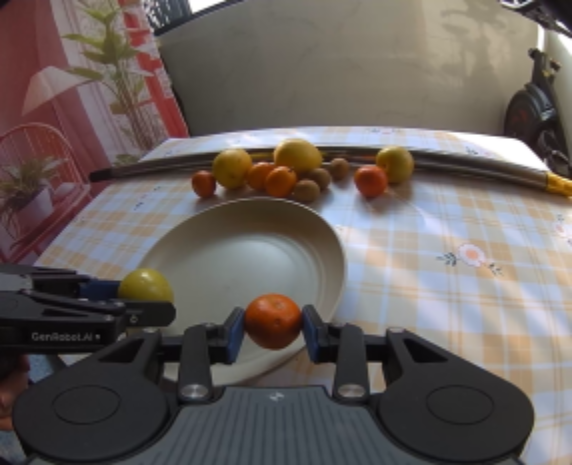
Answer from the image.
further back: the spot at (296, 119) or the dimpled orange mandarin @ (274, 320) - The spot at (296, 119)
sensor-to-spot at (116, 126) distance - 79.4cm
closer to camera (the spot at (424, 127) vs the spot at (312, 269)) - The spot at (312, 269)
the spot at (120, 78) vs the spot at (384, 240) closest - The spot at (384, 240)
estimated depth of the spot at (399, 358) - 6.8cm
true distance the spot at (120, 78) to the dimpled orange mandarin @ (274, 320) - 107.5cm
